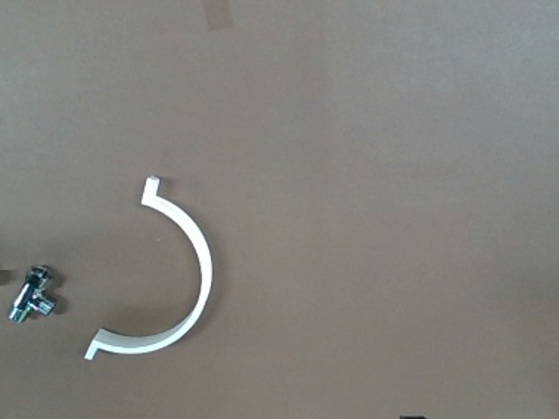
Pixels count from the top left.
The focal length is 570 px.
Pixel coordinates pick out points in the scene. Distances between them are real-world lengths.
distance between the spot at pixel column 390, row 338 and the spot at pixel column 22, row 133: 41.9 centimetres
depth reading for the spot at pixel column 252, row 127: 55.2 centimetres
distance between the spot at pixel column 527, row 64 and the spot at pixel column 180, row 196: 35.3 centimetres
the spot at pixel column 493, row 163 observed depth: 55.5 centimetres
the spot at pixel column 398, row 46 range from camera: 54.0 centimetres
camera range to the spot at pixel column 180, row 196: 56.2 centimetres
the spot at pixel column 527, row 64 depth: 54.1 centimetres
